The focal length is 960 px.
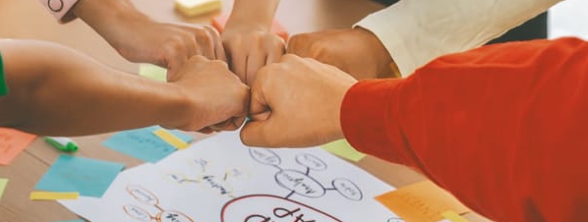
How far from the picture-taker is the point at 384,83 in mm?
871

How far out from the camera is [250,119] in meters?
1.10

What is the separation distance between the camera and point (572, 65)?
27.6 inches

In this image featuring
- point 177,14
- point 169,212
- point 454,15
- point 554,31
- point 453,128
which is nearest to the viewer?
point 453,128

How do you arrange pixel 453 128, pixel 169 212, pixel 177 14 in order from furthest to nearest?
1. pixel 177 14
2. pixel 169 212
3. pixel 453 128

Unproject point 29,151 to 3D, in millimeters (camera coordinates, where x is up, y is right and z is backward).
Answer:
(-47, -301, -1090)

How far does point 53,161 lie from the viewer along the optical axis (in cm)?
107

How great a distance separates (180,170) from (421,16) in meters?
0.36

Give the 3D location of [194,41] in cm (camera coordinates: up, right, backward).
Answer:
(9, -12, -118)

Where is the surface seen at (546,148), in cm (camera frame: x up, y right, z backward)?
(-3, 18, -68)

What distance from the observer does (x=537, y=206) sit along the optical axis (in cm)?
70

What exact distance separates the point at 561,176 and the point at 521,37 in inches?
32.4

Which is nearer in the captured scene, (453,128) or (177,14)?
(453,128)

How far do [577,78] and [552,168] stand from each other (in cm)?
7

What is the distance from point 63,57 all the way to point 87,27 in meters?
0.57

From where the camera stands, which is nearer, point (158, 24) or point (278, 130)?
point (278, 130)

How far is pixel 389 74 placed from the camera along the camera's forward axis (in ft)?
4.01

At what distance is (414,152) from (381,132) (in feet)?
0.16

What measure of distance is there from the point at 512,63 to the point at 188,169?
1.44 ft

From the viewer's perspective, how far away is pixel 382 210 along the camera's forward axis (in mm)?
1014

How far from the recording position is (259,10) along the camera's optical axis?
1.23m

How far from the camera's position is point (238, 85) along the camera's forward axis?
110 centimetres

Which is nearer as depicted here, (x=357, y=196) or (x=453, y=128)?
(x=453, y=128)
